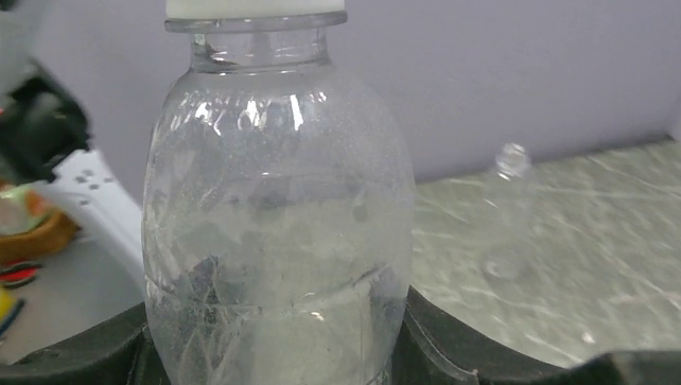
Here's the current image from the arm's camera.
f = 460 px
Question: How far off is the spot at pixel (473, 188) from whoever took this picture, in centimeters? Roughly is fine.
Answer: 79 centimeters

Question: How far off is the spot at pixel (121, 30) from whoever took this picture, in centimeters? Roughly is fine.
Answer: 63 centimeters

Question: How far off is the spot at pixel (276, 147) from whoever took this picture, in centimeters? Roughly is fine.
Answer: 8 centimeters

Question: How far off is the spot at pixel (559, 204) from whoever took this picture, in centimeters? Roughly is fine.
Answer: 73 centimeters

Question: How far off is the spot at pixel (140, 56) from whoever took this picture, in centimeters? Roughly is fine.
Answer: 66 centimeters

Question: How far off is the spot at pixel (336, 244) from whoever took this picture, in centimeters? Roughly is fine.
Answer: 8 centimeters

